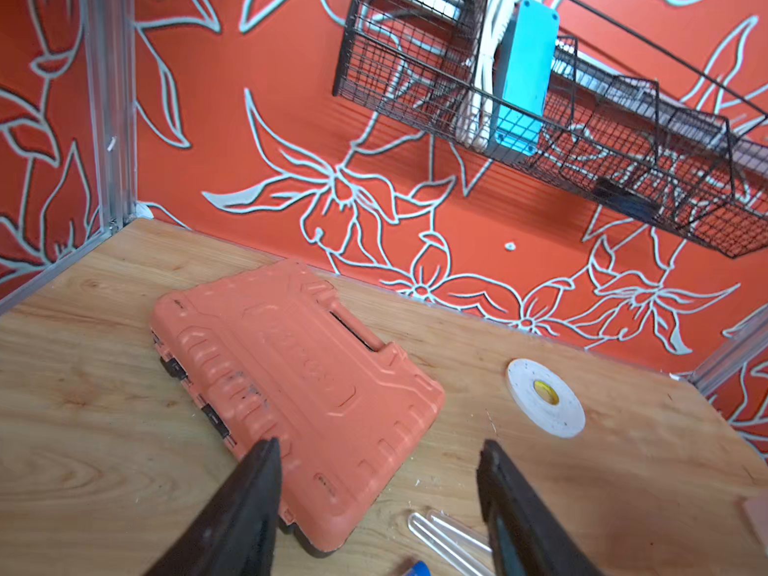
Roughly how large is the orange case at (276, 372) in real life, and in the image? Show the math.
True size ≈ 26.1 cm
Endpoints: (189, 289), (389, 479)
Size in pixels = sqrt((389 - 189)^2 + (479 - 289)^2) = 276 px
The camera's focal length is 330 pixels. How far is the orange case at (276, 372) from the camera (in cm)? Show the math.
Distance from the camera = focal length * true size / size in pixels = 330 * 26.1 / 276 = 31.2 cm
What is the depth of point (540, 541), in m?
0.064
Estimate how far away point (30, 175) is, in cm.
36.9
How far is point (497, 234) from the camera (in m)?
0.581
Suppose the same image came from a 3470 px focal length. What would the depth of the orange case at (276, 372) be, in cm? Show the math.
Distance from the camera = focal length * true size / size in pixels = 3470 * 26.1 / 276 = 328.1 cm
